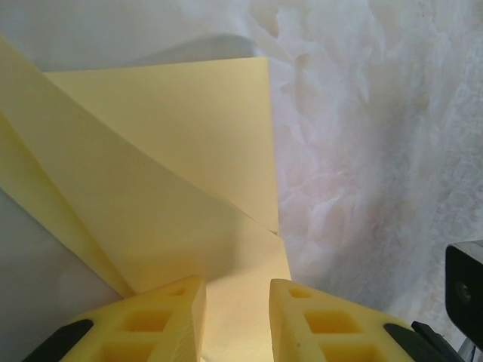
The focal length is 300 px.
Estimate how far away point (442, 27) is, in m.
0.190
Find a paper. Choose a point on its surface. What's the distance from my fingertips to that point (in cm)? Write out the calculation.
Where the fingertips would meet: pixel (239, 291), depth ≈ 9.4 cm
Paper: pixel (163, 231), depth ≈ 8.2 cm
Forward = object depth - fingertip depth = 8.2 - 9.4 = -1.2 cm
Right of the fingertips ≈ -2.1 cm
Down from the fingertips ≈ -2.1 cm
Straight-line distance = √(forward² + right² + down²) = √((-1.2)² + (-2.1)² + (-2.1)²) = 3.2 cm
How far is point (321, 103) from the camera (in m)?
0.121
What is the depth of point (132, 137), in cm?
7.2
